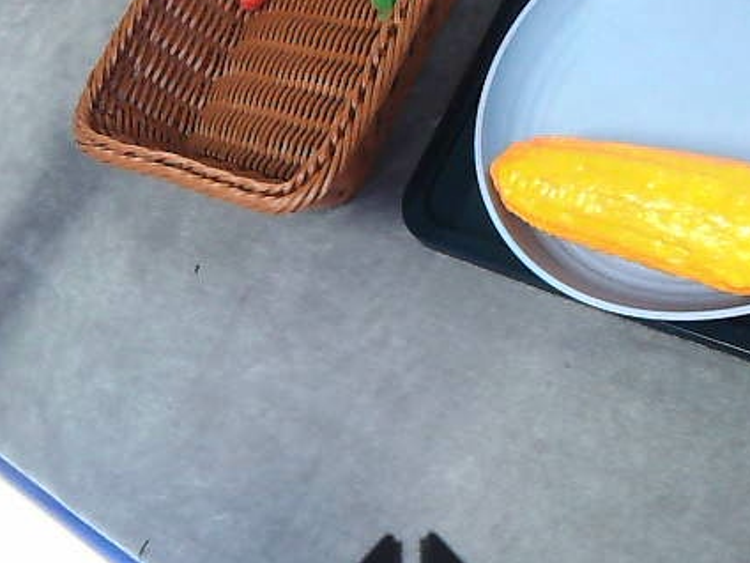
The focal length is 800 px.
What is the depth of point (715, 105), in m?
0.35
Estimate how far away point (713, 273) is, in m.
0.29
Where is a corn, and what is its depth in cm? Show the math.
Position in the image: (657, 213)
Endpoints: (637, 263), (673, 151)
Apparent span = sqrt((673 - 637)**2 + (263 - 151)**2) = 118 px
Actual span ~ 4.4 cm
Distance = focal length * actual span / apparent span = 800 * 4.4 / 118 = 29.8 cm
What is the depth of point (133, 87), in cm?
46.6
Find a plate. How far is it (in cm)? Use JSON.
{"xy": [747, 50], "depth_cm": 34.8}
